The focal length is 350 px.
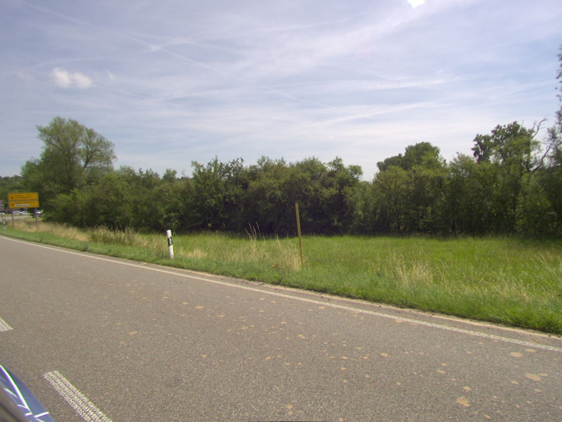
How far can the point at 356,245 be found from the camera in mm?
19440

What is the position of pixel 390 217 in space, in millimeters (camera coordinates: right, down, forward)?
(7936, 486, 25164)

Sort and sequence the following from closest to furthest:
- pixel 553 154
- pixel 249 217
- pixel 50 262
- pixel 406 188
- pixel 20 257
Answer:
pixel 50 262 < pixel 20 257 < pixel 553 154 < pixel 406 188 < pixel 249 217

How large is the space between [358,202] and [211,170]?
1391 centimetres

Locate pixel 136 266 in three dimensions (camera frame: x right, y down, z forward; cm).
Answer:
(-423, 156, 1039)

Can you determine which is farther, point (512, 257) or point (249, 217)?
point (249, 217)

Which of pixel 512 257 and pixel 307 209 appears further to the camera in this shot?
pixel 307 209

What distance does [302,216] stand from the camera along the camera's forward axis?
90.3ft

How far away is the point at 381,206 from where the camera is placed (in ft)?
83.1

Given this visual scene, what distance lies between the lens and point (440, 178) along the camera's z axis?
2355 cm

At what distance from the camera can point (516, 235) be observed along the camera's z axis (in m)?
20.2

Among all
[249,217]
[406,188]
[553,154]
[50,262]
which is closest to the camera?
[50,262]

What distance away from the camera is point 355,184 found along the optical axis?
94.4ft

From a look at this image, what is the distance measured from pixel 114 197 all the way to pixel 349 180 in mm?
25605

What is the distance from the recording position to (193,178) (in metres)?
31.7

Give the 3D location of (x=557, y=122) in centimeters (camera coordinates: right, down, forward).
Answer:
(1780, -549, 2203)

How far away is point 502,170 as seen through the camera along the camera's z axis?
2107 centimetres

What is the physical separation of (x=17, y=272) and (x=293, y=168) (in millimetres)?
24220

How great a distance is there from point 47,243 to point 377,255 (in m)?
16.6

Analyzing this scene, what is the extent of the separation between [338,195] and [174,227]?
1554cm

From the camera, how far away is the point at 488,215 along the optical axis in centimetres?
2171

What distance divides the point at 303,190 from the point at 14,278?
64.4 feet

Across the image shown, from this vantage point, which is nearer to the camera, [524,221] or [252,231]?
[524,221]
